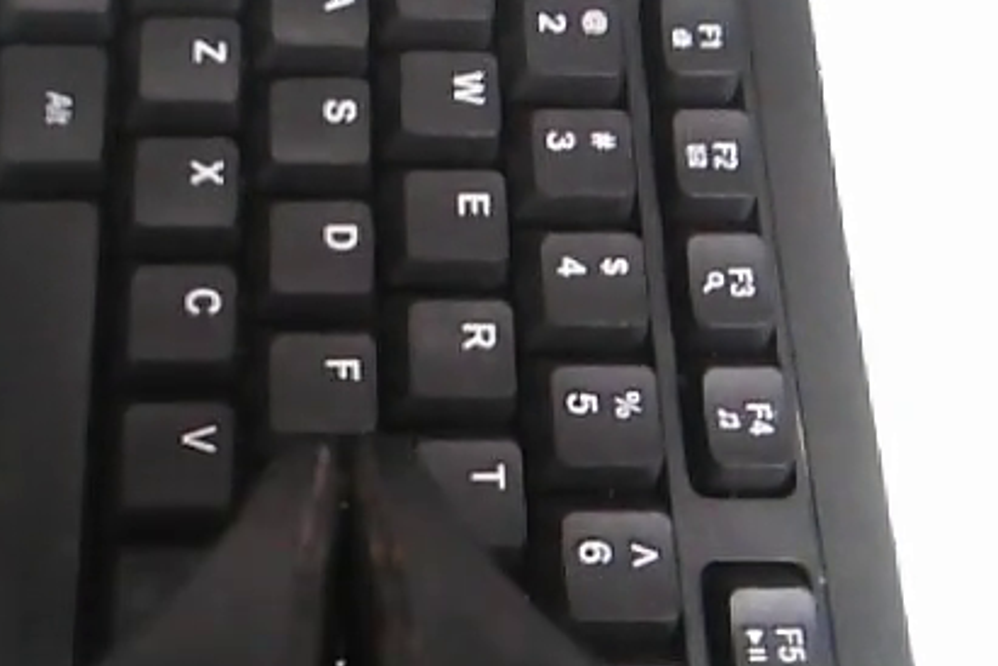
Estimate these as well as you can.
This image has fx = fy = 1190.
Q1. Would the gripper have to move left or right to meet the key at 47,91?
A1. left

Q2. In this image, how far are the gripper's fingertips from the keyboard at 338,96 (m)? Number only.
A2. 0.08

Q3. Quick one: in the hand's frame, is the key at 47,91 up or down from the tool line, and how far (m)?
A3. 0.04 up

